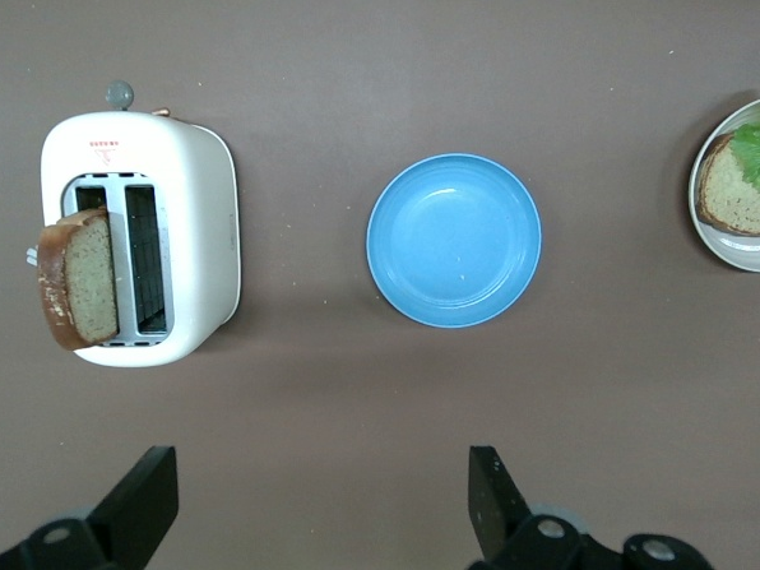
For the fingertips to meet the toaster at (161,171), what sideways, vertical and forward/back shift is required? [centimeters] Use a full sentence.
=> The end effector reaches the toaster with its fingertips after moving 15.2 cm to the left, 12.2 cm up and 25.6 cm forward.
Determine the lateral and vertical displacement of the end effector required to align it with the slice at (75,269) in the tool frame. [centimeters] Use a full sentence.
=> To face the slice at (75,269) head-on, the hand should translate 20.2 cm to the left and 4.4 cm up.
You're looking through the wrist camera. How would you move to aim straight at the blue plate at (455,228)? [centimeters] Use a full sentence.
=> The in-plane displacement between the gripper axis and the blue plate amounts to 12.5 cm to the right and 7.3 cm up.
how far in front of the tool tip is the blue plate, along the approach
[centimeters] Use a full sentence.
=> The axial distance from the jaws to the blue plate is 41.6 cm.
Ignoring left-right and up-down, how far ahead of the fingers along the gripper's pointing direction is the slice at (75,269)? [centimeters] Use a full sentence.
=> Only counting the approach direction, the slice at (75,269) is forward of the fingertip plane by 21.0 cm.
